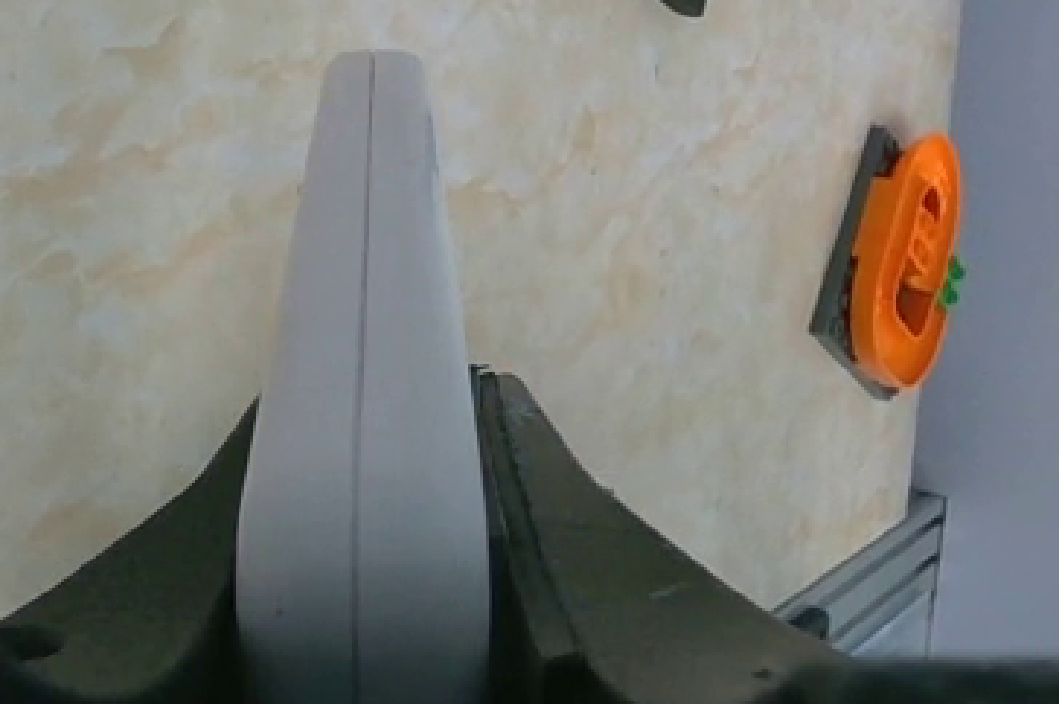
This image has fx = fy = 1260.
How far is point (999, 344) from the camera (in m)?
0.871
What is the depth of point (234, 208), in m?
0.372
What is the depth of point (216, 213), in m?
0.367
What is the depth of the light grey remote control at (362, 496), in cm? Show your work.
Physical size ≈ 1.6 cm
Edge pixels: (244, 499), (485, 494)
Size in the image = √((485 − 244)² + (499 − 494)²) = 241 px
Depth = focal length × physical size ÷ size in the image = 1260 × 1.6 ÷ 241 = 8.4 cm
